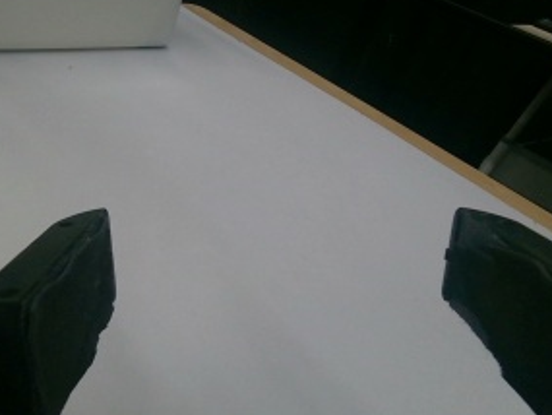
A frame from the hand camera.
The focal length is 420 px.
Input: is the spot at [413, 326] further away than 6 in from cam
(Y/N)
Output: Y.
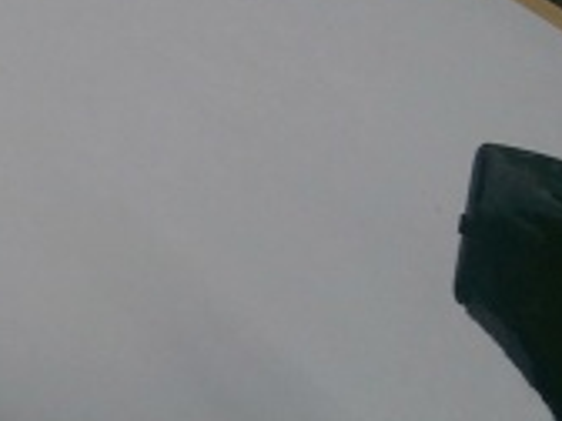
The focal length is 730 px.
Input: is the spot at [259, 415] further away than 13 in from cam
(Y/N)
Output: N.
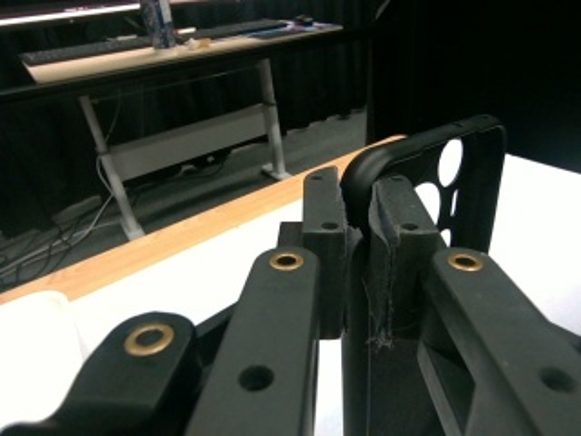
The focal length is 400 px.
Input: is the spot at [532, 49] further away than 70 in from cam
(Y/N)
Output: N.
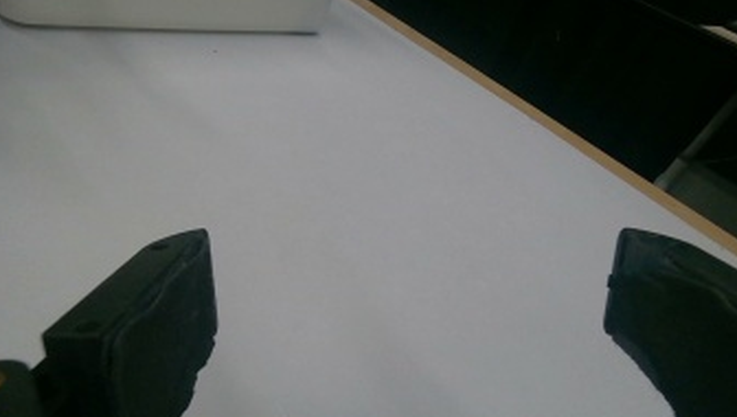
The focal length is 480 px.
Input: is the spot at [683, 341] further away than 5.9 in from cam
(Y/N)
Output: N.
